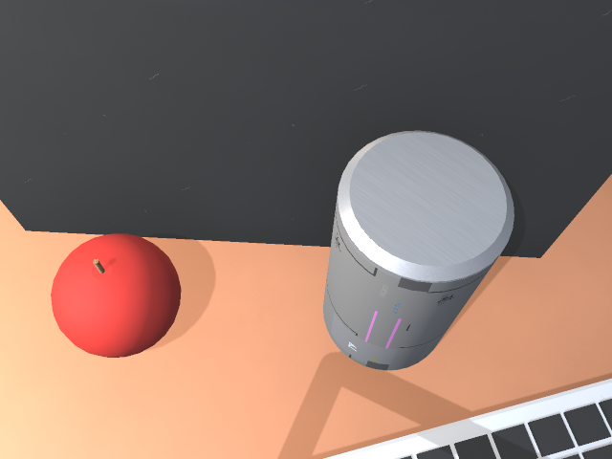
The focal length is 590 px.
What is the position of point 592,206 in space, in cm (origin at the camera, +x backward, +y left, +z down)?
(-36.1, -17.5, -1.4)

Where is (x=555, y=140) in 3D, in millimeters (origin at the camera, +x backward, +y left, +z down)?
(-248, -105, -38)

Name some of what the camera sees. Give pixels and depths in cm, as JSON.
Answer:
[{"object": "can", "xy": [410, 245], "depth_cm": 20.8}]

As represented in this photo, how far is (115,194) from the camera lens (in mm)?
304

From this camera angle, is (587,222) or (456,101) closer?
(456,101)

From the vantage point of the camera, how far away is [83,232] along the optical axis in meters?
0.343

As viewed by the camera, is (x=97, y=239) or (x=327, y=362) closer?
(x=97, y=239)

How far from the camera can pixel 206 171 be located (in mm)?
281

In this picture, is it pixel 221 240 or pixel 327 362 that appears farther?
pixel 221 240

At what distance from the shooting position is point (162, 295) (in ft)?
0.919

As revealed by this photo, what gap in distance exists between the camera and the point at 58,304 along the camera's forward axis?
0.273 meters

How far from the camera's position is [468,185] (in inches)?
8.67

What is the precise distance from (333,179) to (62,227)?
16.4 centimetres

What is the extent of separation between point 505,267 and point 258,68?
0.645ft

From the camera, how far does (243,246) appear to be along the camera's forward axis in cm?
34.3

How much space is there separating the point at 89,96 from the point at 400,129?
0.127m

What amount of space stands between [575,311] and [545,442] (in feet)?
0.272

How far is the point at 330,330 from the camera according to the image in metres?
0.307
